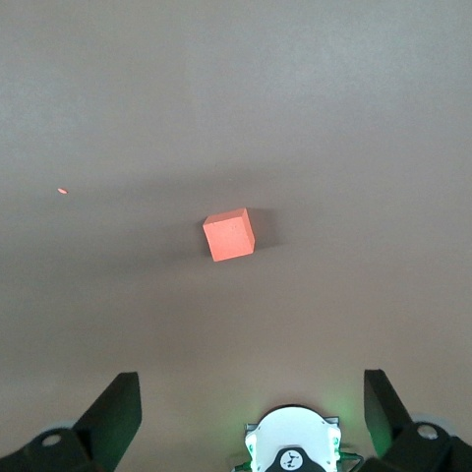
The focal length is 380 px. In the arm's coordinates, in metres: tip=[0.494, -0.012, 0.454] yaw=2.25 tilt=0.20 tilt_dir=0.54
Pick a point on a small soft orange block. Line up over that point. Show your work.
Small soft orange block: pixel (228, 230)
Going straight down, the gripper lands at: (276, 185)
Gap right in the picture ≈ -0.069 m
Gap up in the picture ≈ -0.056 m
Picture right, in the arm's axes = (cos(yaw), sin(yaw)) = (cos(2.25), sin(2.25)) = (-0.628, 0.778)
Picture up, in the arm's axes = (-sin(yaw), cos(yaw)) = (-0.778, -0.628)
Move = gap right · picture right + gap up · picture up = -0.069 · (-0.628, 0.778) + (-0.056) · (-0.778, -0.628) = (0.087, -0.019) m
Target = tip + move = (0.494, -0.012) + (0.087, -0.019) = (0.581, -0.031) m
Length of the move = √(0.087² + (-0.019)²) = 0.089 m
Already lined up (within 0.02 m)? 0.089 ≥ 0.02, so no
